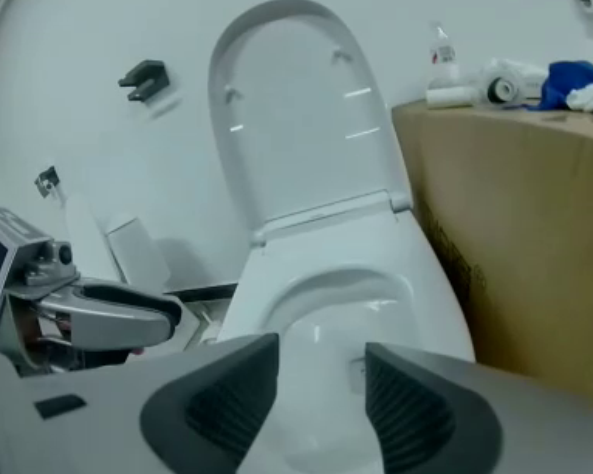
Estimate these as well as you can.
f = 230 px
distance camera to the spot at column 485, row 48 = 43.2 centimetres.
distance camera to the spot at column 451, row 309 = 23.4 centimetres.
distance camera to the spot at column 223, row 236 = 102.0 centimetres.
distance camera to the spot at column 503, row 219 = 16.8 centimetres.
distance camera to the spot at column 256, row 310 = 38.7 centimetres.
